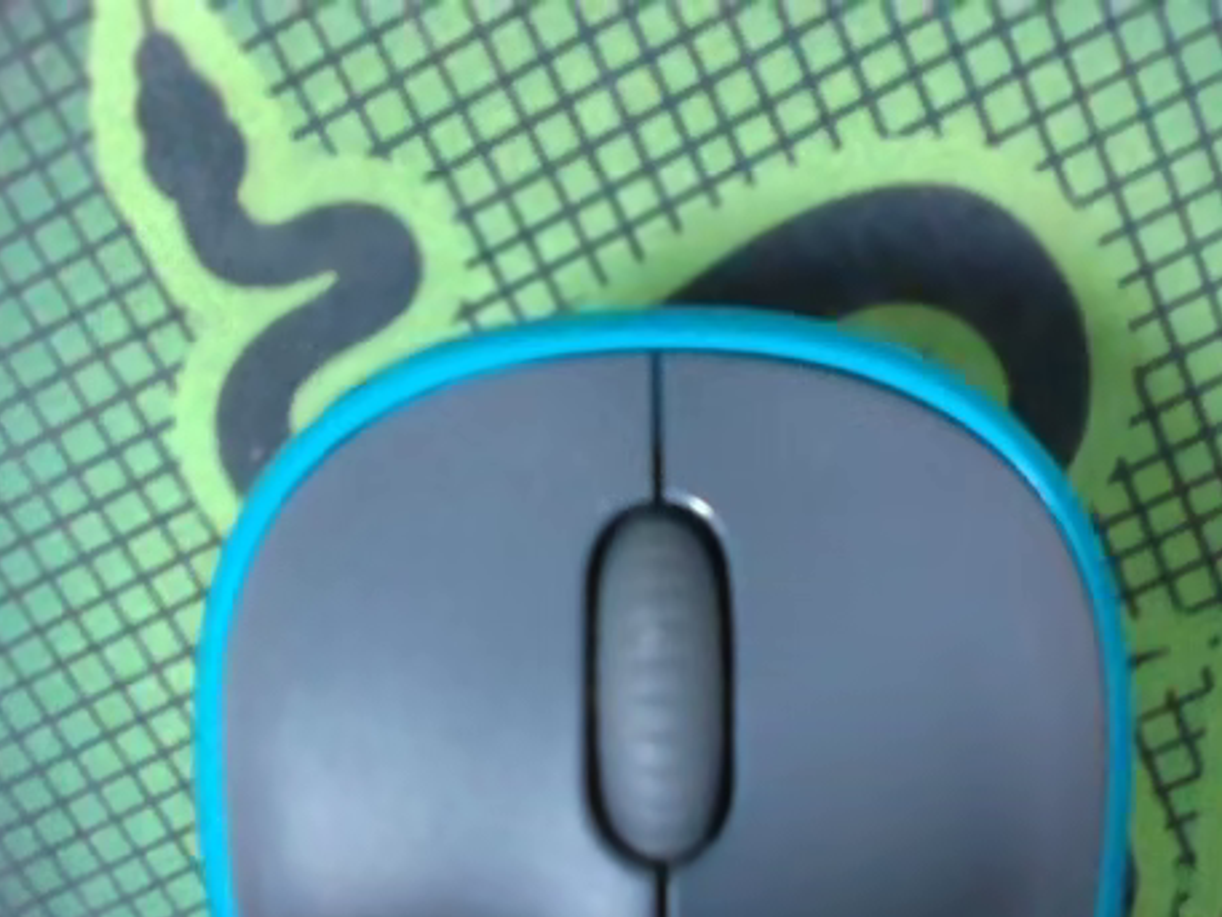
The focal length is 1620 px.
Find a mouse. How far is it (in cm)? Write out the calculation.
Position in the image: (661, 806)
Edge pixels: (199, 795), (1127, 795)
Size in pixels = 1127 - 199 = 928 px
True size: about 5.5 cm
Depth = focal length * true size / size in pixels = 1620 * 5.5 / 928 = 9.6 cm
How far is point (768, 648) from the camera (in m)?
0.09
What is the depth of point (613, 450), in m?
0.09
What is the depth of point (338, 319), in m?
0.13
